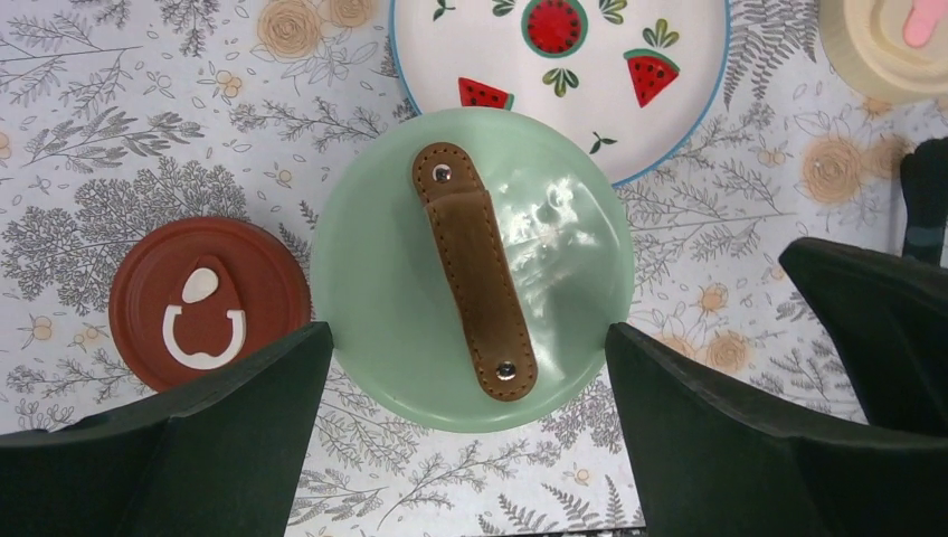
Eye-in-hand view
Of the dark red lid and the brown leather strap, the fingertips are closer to the brown leather strap.
